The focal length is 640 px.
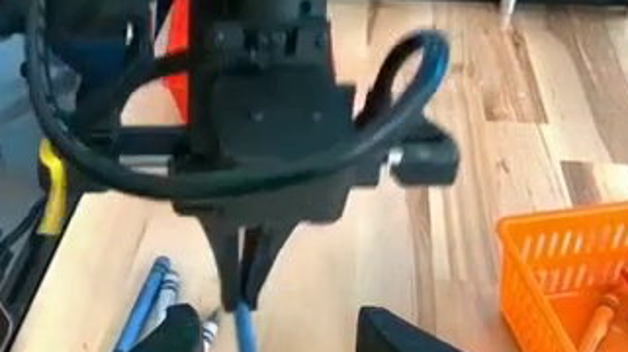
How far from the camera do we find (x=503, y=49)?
556mm

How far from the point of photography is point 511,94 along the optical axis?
1.671 feet

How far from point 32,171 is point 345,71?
1.369 m

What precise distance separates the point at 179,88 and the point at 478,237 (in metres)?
0.222

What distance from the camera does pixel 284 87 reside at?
0.235 metres

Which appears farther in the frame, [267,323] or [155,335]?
[267,323]

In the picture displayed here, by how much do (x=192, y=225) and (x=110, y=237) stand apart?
0.171 ft

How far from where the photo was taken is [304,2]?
245 millimetres

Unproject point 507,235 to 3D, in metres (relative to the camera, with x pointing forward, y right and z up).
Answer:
(0.321, 0.092, -0.030)

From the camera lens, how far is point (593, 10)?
1.994 feet

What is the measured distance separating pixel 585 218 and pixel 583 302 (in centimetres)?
5.3

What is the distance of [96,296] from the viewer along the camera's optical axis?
35.0 cm

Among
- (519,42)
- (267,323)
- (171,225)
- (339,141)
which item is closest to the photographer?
(339,141)

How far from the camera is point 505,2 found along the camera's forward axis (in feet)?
1.960

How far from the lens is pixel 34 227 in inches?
14.99

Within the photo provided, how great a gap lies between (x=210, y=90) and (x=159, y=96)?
270 millimetres

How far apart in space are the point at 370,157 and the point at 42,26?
112mm

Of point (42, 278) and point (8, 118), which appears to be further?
point (8, 118)

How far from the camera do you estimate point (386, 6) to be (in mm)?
608

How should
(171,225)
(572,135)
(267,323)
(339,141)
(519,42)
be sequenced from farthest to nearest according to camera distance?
(519,42), (572,135), (171,225), (267,323), (339,141)

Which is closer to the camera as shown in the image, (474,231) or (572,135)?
(474,231)

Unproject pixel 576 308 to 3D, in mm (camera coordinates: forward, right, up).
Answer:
(356, 139, -72)

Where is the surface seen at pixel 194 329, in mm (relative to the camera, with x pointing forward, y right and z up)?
(90, -18, -22)
